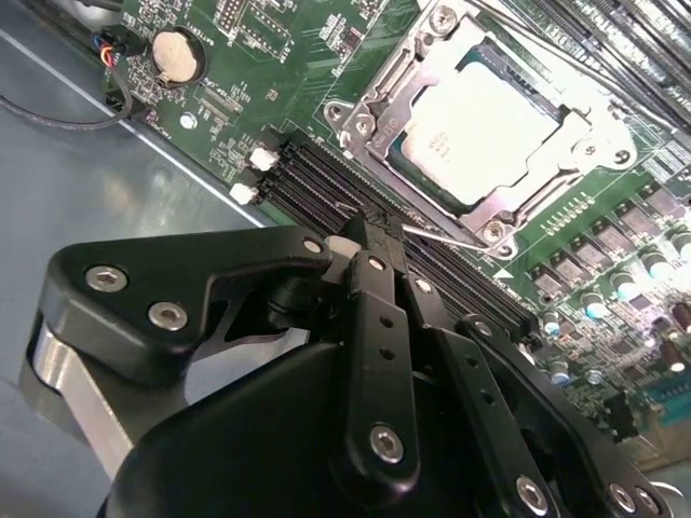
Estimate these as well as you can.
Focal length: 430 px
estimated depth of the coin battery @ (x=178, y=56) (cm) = 17.3
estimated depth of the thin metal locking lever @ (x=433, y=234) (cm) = 19.2
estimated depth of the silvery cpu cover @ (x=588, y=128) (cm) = 14.8
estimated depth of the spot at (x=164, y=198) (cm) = 18.6
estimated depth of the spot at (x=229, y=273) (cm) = 8.7
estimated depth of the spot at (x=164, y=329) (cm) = 6.7
